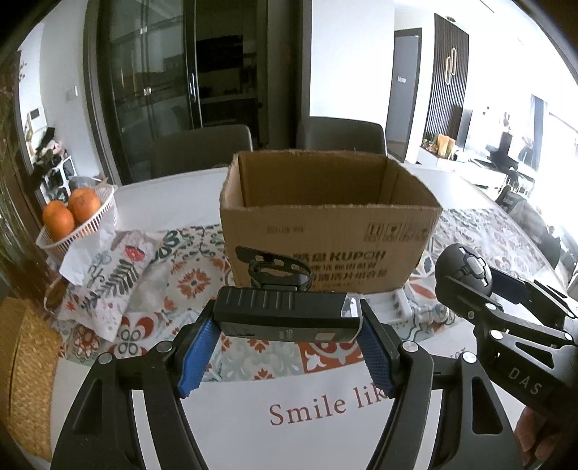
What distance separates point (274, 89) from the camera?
1306 millimeters
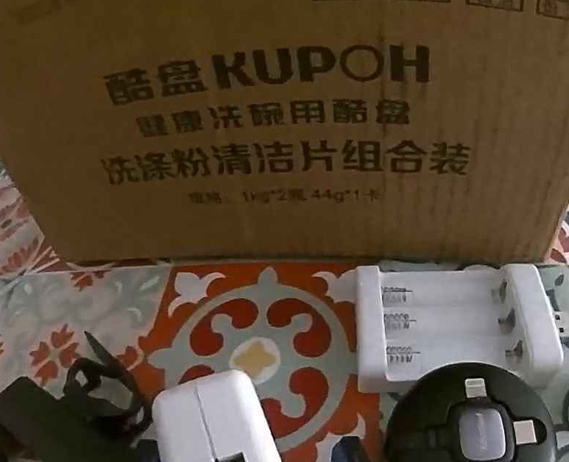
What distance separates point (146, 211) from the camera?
181 millimeters
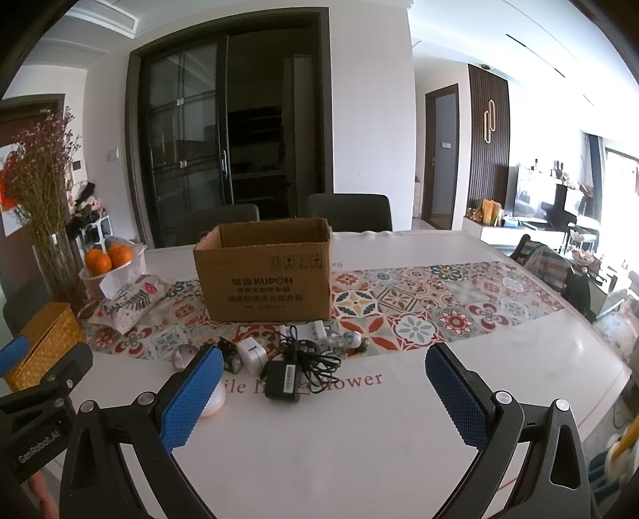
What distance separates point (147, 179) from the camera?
1471 millimeters
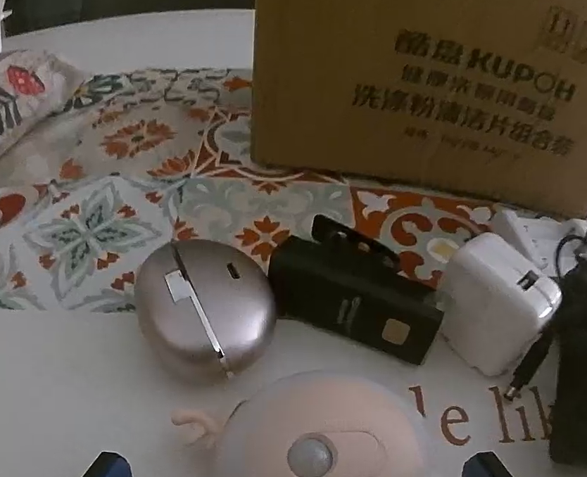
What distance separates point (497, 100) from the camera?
205 millimeters
